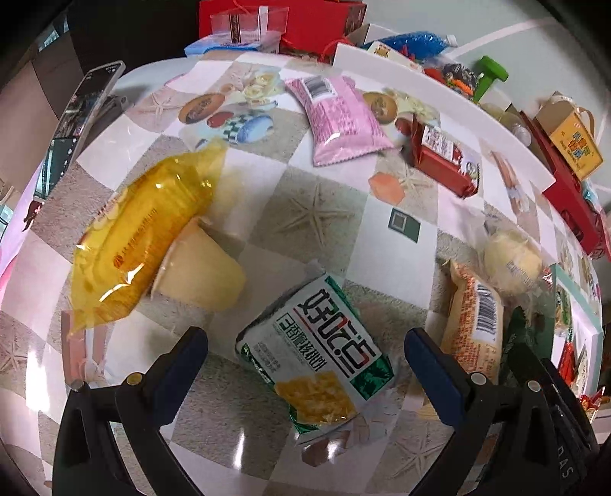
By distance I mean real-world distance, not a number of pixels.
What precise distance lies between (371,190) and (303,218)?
0.056 m

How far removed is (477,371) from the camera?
92mm

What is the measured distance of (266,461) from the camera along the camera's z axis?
9.5cm

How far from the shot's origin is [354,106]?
138mm

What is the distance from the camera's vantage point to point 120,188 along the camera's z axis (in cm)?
13.4

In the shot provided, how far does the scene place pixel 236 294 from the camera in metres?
0.110

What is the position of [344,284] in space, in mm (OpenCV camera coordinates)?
(23, 12, 133)

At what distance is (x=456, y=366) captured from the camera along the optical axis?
0.233ft

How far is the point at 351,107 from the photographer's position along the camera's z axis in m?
0.138

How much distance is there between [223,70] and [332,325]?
27.9cm

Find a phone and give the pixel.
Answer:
(80,115)

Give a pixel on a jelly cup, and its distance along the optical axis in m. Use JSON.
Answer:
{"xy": [199, 271], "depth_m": 0.096}

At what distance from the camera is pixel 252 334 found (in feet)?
0.314

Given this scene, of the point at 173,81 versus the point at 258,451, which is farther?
the point at 173,81

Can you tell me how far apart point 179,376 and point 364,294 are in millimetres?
105

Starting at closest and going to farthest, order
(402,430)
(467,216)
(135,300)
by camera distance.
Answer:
(135,300), (402,430), (467,216)

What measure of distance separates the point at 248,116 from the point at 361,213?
0.129 meters

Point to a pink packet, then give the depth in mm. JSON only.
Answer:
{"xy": [340, 118], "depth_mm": 138}

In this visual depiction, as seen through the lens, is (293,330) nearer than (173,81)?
Yes

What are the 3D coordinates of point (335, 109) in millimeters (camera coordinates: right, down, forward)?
(22, -108, 139)

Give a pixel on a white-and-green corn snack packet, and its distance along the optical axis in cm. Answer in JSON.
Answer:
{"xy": [321, 355], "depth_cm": 9.4}

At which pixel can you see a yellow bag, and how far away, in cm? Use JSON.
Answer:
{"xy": [141, 233], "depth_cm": 8.5}
